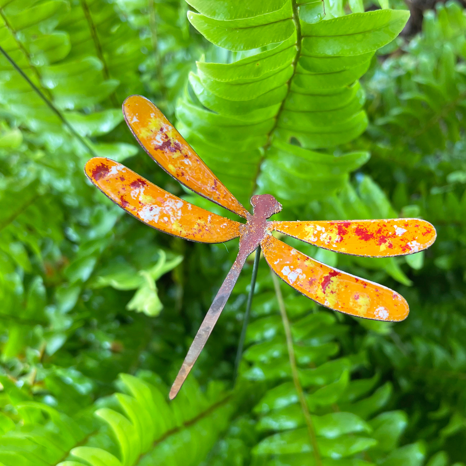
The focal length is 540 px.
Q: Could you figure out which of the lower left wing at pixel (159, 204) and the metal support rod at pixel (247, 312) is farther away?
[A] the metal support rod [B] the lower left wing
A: A
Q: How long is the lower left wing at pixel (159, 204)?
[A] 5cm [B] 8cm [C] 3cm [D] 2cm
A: A
